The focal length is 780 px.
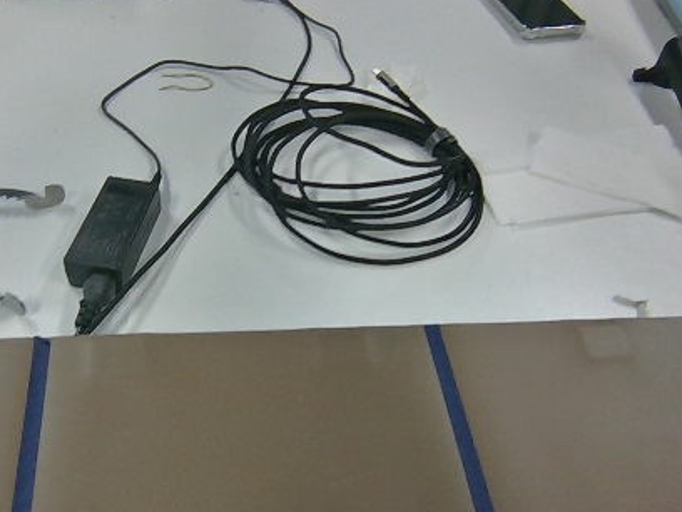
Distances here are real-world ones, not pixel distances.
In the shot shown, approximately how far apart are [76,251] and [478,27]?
56.6cm

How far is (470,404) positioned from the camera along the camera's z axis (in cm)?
44.9

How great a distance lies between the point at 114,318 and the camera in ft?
1.864

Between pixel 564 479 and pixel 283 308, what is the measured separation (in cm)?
25.1

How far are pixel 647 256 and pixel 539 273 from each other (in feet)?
0.323

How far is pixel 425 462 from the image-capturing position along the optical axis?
1.374ft

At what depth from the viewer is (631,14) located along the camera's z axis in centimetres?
97.8

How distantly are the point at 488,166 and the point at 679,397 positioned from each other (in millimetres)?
325

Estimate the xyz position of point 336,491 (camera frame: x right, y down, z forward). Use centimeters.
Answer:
(-0.2, 12.3, 40.1)

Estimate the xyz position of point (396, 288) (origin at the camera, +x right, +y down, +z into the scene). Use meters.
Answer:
(0.044, 0.026, 0.617)

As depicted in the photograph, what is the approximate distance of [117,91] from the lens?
0.786 meters

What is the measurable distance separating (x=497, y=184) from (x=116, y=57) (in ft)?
1.385

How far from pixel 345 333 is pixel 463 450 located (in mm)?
102

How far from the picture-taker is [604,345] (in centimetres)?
49.0

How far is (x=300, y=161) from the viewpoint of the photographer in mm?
697

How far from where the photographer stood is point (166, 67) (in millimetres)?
824

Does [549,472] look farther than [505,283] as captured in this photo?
No

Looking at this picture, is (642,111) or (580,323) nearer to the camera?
(580,323)

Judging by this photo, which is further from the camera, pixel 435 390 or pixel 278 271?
pixel 278 271

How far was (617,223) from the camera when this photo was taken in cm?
69.5

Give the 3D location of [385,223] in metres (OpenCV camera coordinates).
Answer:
(0.037, -0.027, 0.668)

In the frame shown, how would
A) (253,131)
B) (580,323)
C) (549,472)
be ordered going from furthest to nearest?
(253,131) → (580,323) → (549,472)

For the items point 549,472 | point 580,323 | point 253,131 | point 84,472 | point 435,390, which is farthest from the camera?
point 253,131
